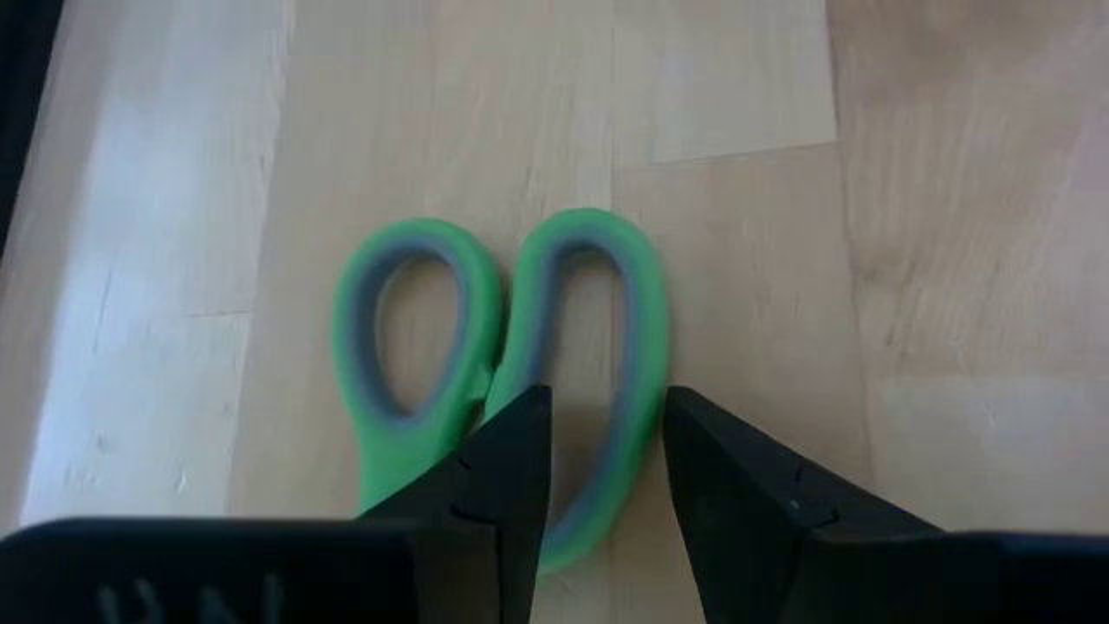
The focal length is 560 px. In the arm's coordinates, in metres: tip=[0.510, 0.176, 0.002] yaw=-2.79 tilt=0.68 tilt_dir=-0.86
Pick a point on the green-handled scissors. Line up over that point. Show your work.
Green-handled scissors: at (486, 338)
Where the gripper would land: (611, 415)
Gap right in the picture: about -0.022 m
Gap up in the picture: about 0.015 m
Picture right, in the arm's axes = (cos(yaw), sin(yaw)) = (cos(-2.79), sin(-2.79)) = (-0.939, -0.344)
Picture up, in the arm's axes = (-sin(yaw), cos(yaw)) = (0.344, -0.939)
Move = gap right * picture right + gap up * picture up = -0.022 * (-0.939, -0.344) + 0.015 * (0.344, -0.939) = (0.026, -0.007) m
Goal = tip + move = (0.510, 0.176) + (0.026, -0.007) = (0.536, 0.169) m
Length of the move = sqrt(0.026^2 + (-0.007)^2) = 0.027 m
Lined up before the move (within 0.02 m)? 0.027 >= 0.02, so no
